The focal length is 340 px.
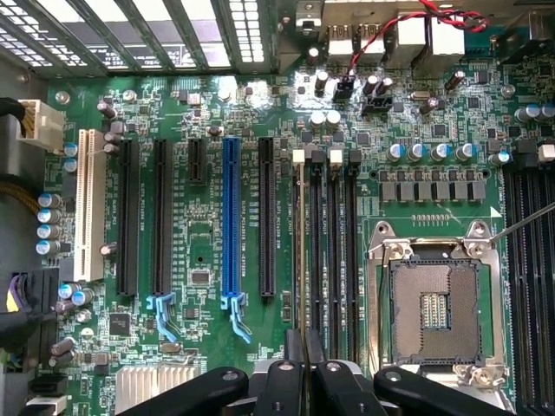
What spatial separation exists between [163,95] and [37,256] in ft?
0.402

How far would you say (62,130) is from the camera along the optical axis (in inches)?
8.06

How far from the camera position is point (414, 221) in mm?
201

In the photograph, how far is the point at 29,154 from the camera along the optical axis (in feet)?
0.654

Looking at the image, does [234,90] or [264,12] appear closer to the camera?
[264,12]

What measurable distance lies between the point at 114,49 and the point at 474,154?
0.214 m

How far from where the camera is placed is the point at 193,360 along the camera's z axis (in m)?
0.197

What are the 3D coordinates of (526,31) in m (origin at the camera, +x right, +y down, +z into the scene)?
(0.137, -0.099, 0.185)

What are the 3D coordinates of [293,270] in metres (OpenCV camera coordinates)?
(0.010, 0.034, 0.200)

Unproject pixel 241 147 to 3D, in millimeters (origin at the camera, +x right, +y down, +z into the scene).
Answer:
(-21, -39, 206)

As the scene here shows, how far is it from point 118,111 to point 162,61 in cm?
4.3

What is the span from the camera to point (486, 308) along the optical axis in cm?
19.5

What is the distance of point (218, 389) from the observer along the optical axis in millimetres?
94

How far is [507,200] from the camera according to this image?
200 millimetres

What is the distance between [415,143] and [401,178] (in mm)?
24

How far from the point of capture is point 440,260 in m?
0.197

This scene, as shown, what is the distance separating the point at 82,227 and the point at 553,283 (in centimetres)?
27.0

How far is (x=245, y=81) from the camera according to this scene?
210mm

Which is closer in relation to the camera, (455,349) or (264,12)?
(264,12)

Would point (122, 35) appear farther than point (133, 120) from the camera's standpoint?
No

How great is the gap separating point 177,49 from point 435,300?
0.204 m
